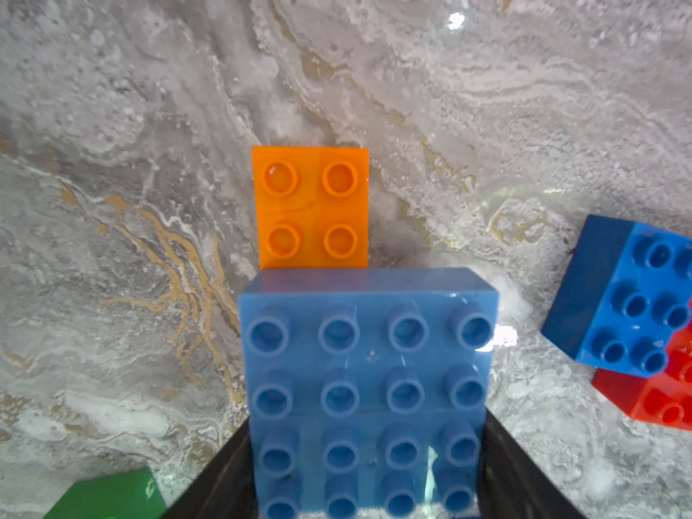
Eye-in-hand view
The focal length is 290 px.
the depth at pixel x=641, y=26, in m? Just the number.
0.09
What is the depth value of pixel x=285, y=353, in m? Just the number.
0.07
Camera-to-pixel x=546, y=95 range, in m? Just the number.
0.09
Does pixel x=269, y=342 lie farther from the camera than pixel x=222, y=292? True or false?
false
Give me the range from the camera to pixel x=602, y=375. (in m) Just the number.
0.11
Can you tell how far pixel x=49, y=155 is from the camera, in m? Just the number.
0.10
